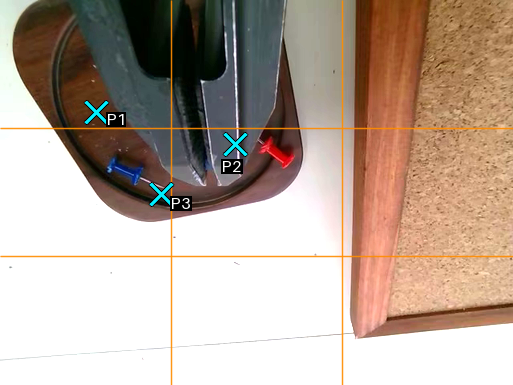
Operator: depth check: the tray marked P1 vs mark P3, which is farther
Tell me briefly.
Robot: Probably mark P3.
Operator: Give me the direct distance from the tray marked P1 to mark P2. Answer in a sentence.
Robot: I'd say 85 mm.
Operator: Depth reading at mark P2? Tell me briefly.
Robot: Roughly 72 mm from the viewpoint.
